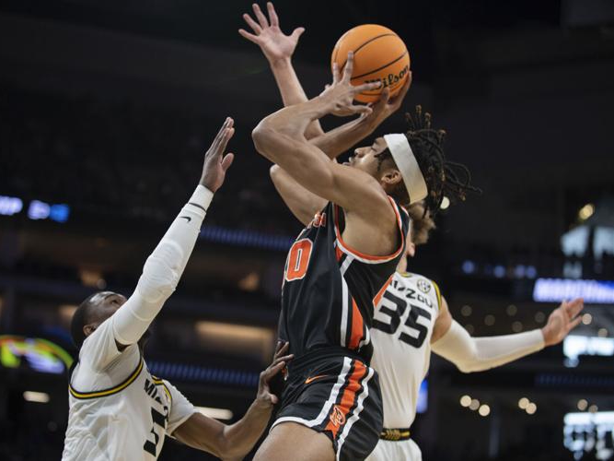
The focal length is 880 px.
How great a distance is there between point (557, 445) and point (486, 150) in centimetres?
769

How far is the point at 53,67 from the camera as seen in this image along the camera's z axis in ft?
73.3

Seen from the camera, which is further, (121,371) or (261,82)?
(261,82)

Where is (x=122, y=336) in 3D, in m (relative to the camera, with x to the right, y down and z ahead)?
(-0.75, 0.43, 3.56)

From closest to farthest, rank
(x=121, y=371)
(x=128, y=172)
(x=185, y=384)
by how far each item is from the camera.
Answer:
(x=121, y=371), (x=185, y=384), (x=128, y=172)

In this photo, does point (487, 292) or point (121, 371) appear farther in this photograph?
point (487, 292)

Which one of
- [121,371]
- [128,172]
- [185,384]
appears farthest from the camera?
[128,172]

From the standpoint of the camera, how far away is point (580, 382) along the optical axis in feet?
64.5

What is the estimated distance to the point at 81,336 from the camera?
3948mm

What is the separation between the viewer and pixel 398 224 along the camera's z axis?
11.6 ft

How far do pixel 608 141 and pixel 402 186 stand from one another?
1906cm

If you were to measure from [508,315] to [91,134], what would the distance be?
39.6 feet

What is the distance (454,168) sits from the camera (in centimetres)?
428

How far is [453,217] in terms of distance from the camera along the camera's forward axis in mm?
23914

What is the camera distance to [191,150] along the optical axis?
2235 centimetres

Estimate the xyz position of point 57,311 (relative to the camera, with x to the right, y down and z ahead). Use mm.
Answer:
(-6306, 2036, 22091)

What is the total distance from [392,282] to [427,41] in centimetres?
1197

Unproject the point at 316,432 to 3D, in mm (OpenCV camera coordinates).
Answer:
(33, 729, 3165)

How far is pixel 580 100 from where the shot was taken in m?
21.8

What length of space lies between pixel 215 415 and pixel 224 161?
18.8 m

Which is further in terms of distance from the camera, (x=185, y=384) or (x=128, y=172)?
(x=128, y=172)

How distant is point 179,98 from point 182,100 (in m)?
0.10

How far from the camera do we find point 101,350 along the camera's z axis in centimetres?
364
